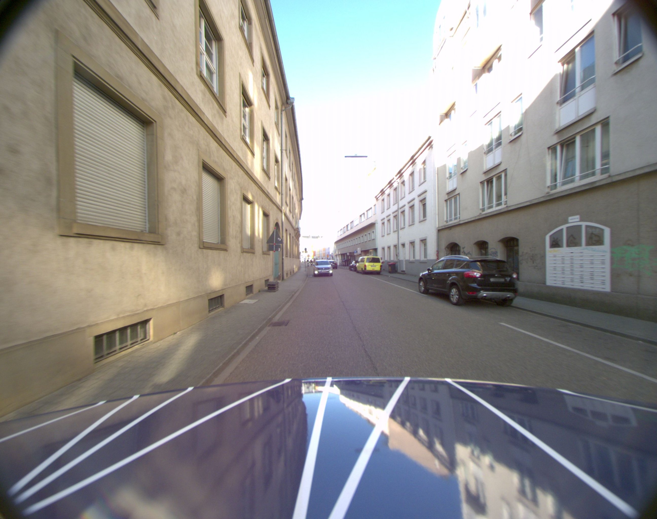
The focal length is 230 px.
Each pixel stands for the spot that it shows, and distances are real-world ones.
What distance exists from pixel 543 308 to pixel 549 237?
236 centimetres

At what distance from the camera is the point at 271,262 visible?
13.3m

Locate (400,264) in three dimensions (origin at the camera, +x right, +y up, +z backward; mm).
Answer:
(7036, -227, -22961)

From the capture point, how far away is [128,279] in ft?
12.0

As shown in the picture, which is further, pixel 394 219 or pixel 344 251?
pixel 344 251

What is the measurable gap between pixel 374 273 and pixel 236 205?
20.6 meters

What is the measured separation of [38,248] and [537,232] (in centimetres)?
1197

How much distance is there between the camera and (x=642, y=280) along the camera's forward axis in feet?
17.9

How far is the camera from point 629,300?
5.69 metres

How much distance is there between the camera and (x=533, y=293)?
27.3 ft

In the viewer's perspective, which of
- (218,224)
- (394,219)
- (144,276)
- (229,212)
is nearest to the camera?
(144,276)

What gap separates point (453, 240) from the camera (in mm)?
13723

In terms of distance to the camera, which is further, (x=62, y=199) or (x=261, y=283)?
(x=261, y=283)

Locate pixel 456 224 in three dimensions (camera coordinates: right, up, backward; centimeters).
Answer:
(721, 213, -1315)

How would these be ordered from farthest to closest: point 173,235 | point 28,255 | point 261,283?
1. point 261,283
2. point 173,235
3. point 28,255

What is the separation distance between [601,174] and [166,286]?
36.4ft

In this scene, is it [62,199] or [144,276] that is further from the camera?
[144,276]

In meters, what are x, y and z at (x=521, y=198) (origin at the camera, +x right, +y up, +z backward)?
(7.31, 2.41, -8.81)

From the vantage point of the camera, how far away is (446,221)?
47.7ft

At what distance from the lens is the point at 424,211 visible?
18045 millimetres

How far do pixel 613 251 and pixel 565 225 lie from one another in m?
1.49

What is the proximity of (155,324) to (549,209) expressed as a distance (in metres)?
11.4

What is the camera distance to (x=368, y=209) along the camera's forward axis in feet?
116
